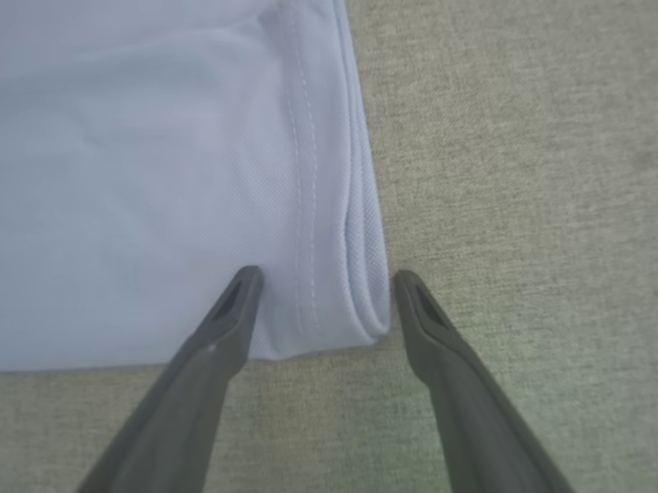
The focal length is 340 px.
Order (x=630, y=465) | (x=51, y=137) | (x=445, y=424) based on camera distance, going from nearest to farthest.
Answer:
(x=445, y=424), (x=630, y=465), (x=51, y=137)

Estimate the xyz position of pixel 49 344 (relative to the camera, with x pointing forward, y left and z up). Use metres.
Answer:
(0.108, 0.094, -0.033)

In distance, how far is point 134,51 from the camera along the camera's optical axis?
0.112 metres

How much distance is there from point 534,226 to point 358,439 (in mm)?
80

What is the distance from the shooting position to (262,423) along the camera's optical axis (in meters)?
0.101

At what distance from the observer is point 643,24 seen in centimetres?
10.9

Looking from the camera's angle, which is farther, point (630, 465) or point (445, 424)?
point (630, 465)

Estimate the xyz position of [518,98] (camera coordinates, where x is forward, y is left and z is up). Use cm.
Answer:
(10.7, -5.9, 4.6)

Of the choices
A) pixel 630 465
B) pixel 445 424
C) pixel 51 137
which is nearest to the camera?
pixel 445 424

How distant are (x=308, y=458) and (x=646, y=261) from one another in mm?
113

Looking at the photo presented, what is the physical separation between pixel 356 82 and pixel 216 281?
7.6 cm

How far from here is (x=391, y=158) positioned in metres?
0.106

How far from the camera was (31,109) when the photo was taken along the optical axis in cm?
11.6

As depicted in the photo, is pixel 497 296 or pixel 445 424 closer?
pixel 445 424

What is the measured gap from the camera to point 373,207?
101 millimetres

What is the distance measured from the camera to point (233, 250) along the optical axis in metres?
0.106

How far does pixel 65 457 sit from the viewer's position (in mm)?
105

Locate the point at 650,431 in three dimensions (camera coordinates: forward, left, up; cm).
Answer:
(9.3, -8.9, -5.1)

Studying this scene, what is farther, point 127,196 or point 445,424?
point 127,196

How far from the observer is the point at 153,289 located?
0.353ft

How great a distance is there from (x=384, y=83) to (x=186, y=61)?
2.65 inches

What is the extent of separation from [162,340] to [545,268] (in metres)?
0.118
